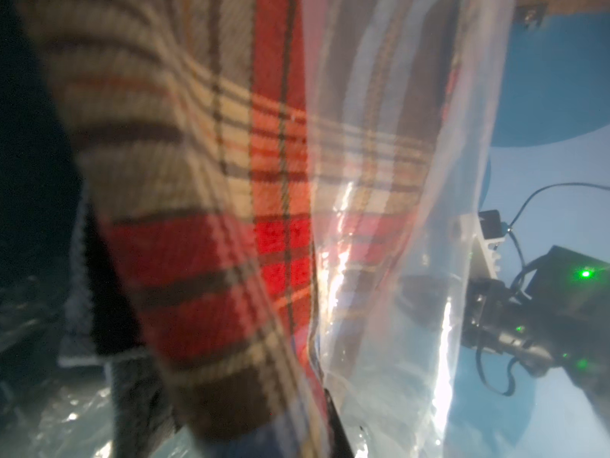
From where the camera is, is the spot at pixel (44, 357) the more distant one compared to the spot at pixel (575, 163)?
No.

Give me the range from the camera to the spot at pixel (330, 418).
Looks like 3.0 inches.

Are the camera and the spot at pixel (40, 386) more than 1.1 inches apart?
Yes.

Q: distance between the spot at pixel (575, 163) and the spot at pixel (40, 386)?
It's about 27.7 inches.

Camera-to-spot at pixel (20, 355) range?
It's about 2.5 inches away.

